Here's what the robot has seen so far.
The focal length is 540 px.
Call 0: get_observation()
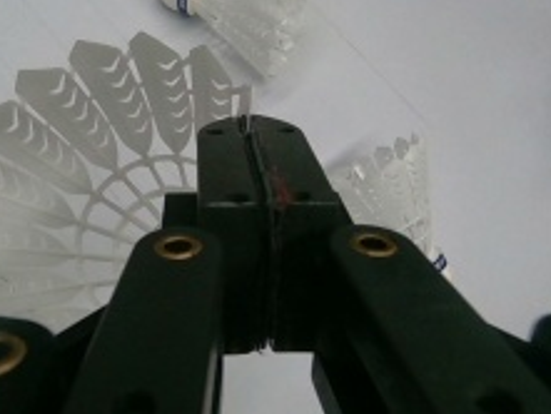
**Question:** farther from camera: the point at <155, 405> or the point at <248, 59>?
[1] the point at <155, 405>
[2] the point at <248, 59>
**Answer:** 2

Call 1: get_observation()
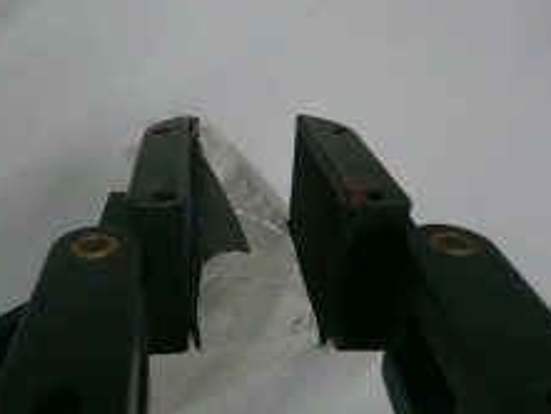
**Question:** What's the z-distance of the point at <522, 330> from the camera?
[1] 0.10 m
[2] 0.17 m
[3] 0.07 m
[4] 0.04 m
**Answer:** 3

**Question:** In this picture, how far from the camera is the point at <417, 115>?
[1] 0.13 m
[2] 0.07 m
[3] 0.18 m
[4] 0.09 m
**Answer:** 3

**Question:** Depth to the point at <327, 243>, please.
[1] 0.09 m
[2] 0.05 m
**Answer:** 1

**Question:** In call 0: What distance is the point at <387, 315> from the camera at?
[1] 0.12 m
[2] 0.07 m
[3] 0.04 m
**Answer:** 2

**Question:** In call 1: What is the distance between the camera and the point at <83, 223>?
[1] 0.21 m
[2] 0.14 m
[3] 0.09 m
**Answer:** 2

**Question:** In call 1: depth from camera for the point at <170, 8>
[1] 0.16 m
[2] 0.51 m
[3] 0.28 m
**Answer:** 1

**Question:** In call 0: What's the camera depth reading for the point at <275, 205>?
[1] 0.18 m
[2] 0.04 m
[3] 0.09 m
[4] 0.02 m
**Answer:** 3

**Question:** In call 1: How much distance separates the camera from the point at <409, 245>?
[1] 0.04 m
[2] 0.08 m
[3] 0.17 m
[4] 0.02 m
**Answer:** 2

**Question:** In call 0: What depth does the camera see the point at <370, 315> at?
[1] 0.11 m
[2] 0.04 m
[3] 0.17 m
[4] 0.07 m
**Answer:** 4

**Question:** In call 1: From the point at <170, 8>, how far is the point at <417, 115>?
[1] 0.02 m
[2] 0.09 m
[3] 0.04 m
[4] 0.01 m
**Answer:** 2

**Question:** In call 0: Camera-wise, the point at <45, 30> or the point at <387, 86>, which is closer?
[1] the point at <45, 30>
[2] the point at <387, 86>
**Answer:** 1

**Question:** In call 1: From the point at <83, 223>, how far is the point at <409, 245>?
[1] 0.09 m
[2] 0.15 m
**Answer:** 1

